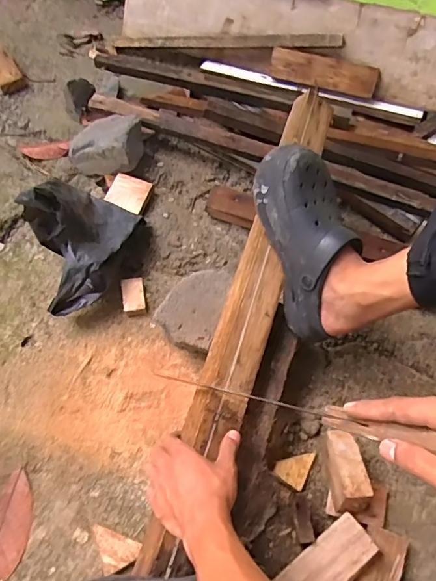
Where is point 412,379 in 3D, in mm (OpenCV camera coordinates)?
(326, 150, 777)

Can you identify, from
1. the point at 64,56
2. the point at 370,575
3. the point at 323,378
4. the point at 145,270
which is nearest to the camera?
the point at 370,575

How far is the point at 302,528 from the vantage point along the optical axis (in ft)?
2.076

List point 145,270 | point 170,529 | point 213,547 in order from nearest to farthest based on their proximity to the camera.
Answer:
point 213,547
point 170,529
point 145,270

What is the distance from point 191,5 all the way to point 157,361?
2.601 feet

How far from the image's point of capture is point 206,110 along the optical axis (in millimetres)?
878

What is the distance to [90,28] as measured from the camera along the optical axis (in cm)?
115.2

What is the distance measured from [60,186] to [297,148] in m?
0.390

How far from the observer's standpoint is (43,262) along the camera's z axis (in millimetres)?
847

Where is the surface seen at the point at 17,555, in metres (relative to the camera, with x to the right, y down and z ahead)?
(-0.273, 0.360, 0.630)

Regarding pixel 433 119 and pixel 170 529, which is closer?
pixel 170 529

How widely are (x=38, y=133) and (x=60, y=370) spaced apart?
0.542 m

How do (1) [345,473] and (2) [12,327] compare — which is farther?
(2) [12,327]

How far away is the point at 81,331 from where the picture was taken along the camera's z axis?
0.787 meters

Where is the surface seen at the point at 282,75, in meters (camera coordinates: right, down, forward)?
(0.143, -0.475, 1.023)

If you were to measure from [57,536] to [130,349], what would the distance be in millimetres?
286

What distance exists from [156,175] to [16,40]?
561 millimetres

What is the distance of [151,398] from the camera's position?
735 mm

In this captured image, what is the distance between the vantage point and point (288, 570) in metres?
0.618

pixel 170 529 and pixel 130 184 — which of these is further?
pixel 130 184

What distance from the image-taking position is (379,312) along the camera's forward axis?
58.0cm

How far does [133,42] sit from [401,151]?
0.662 metres

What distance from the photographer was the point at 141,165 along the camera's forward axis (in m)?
0.931
